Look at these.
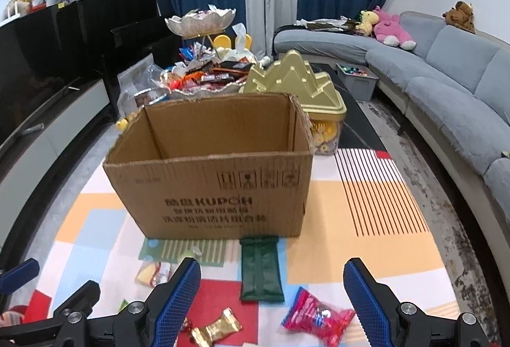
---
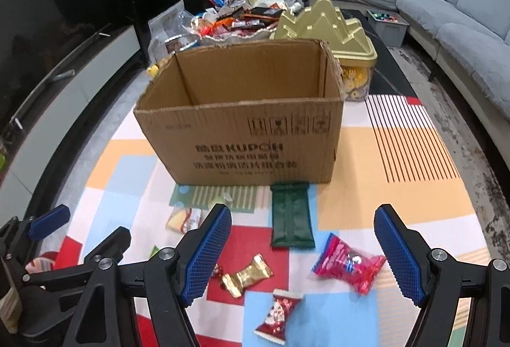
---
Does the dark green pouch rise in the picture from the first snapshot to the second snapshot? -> yes
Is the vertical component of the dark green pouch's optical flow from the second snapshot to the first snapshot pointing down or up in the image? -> down
